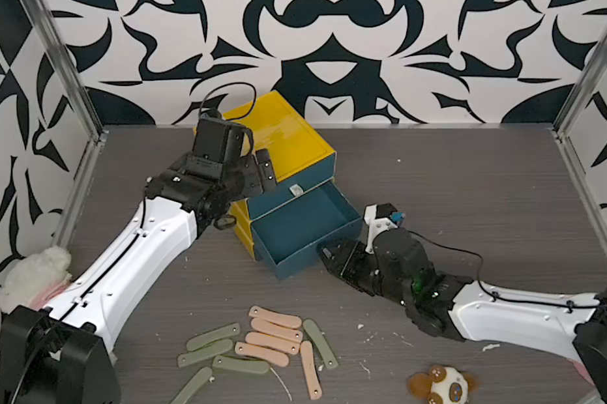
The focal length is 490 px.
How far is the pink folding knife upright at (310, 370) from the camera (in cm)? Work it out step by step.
Endpoints: (305, 341), (316, 400)
Actual span ≈ 9.8 cm
Span in the image = √((316 - 305)² + (400 - 341)²) = 60 px
Depth = focal length · actual span / span in the image = 490 · 9.8 / 60 = 80.0 cm
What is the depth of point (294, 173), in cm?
85.2
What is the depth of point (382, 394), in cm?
83.8
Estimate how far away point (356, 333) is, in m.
0.905
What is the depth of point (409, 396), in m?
0.840
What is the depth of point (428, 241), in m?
0.825
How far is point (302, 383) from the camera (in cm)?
84.6
